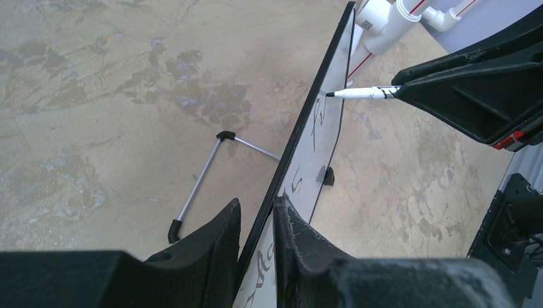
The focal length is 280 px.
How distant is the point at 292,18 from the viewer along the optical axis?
1.640ft

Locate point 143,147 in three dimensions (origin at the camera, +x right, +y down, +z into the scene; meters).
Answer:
(-0.161, -0.010, 0.333)

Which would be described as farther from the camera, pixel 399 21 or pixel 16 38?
pixel 16 38

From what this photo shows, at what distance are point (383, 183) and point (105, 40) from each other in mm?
452

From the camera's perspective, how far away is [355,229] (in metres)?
0.39

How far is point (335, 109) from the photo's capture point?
0.28 metres

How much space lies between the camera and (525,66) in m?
0.17

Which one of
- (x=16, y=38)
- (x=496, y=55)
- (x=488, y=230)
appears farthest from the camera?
(x=488, y=230)

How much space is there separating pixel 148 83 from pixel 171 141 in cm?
8.8

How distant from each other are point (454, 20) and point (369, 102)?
1.105 feet

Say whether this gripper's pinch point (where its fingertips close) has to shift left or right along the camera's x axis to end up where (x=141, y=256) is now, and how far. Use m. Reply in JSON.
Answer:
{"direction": "left", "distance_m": 0.136}

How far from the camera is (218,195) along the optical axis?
0.34 meters

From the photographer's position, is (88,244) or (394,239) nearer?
(88,244)

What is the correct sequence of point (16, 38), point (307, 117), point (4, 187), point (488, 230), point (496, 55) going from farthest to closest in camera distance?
1. point (488, 230)
2. point (16, 38)
3. point (4, 187)
4. point (496, 55)
5. point (307, 117)

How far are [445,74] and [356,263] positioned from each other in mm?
204

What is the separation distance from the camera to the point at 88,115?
325 millimetres

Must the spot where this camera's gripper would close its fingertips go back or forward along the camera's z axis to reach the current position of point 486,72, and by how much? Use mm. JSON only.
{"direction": "forward", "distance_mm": 32}

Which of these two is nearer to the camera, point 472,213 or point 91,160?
point 91,160

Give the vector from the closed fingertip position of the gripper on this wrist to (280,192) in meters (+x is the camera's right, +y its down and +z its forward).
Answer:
(0.011, -0.004, 0.008)

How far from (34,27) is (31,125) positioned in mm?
135

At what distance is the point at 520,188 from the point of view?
1.724 feet

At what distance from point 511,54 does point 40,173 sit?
429 mm

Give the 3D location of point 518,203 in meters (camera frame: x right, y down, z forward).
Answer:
(0.439, 0.084, 0.492)

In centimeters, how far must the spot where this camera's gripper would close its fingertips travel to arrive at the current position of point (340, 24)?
15.5

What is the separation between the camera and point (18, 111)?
0.30m

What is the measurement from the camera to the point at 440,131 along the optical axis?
1.735 feet

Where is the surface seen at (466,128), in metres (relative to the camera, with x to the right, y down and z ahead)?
(0.145, -0.022, 0.208)
